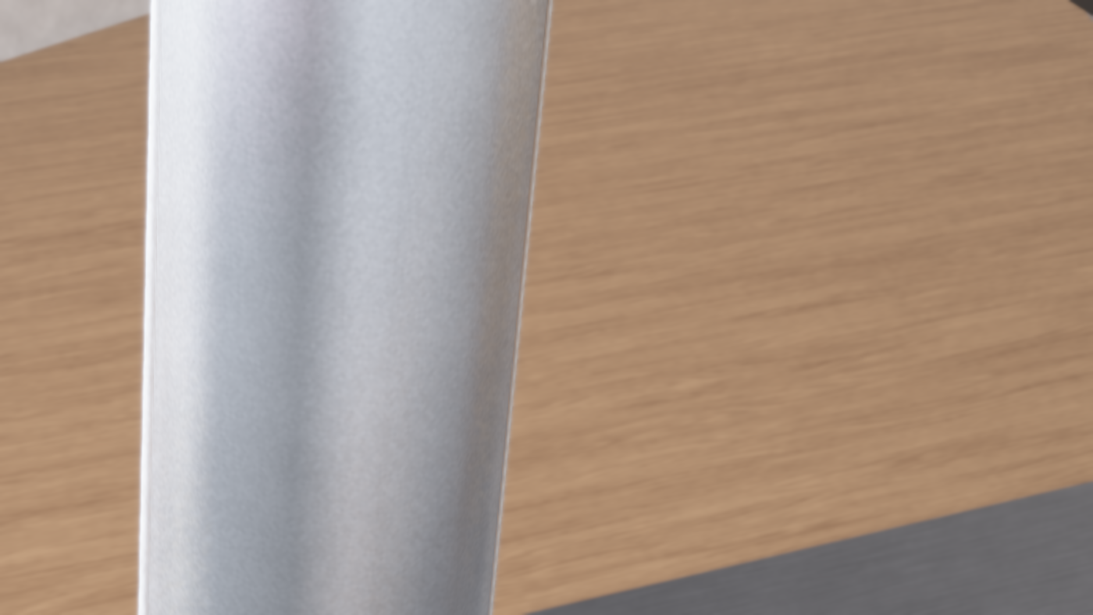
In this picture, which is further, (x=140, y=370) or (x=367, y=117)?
(x=140, y=370)

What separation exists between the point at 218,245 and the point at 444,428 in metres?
0.035

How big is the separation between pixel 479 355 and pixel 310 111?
3.8cm

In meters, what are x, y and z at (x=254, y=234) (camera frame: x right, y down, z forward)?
(-0.034, -0.008, 0.183)

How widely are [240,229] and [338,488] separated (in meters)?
0.034

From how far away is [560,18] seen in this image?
375.8cm

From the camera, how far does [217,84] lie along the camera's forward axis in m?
0.179

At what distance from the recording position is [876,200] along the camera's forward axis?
2.767 m

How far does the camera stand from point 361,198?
0.181m

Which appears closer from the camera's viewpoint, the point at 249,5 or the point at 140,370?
the point at 249,5

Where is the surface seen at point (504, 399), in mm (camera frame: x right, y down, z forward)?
(-5, 12, 205)

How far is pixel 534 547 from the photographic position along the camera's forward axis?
6.215 ft

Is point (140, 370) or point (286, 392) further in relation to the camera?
point (140, 370)

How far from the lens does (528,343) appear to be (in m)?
2.345

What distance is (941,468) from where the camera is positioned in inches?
79.45

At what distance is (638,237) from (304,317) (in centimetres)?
248.4

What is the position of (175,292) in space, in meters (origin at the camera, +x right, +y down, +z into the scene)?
(-0.045, -0.002, 0.192)

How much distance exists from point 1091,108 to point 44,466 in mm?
2104

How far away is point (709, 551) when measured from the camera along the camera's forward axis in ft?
6.159

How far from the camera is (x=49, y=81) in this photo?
3.461 meters

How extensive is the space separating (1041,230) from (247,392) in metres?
2.596
